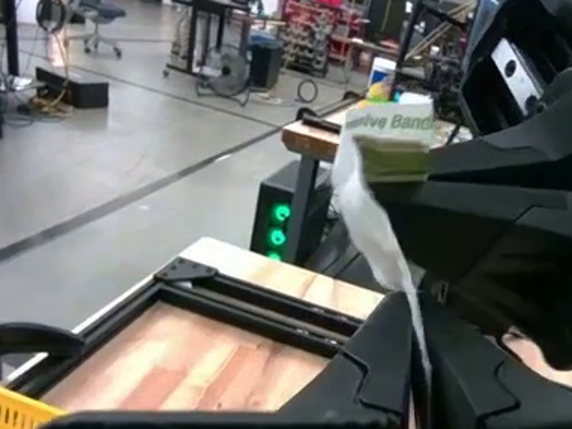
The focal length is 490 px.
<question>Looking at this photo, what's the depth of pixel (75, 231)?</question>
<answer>Roughly 244.7 centimeters</answer>
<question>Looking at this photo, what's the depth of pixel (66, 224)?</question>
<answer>Roughly 249.2 centimeters</answer>
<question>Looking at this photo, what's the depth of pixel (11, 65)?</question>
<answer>Roughly 416.7 centimeters</answer>
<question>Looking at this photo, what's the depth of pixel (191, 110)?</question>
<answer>Roughly 479.9 centimeters</answer>
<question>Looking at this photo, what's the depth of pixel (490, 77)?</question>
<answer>Roughly 18.9 centimeters</answer>
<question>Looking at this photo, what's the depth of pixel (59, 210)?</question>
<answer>Roughly 261.0 centimeters</answer>
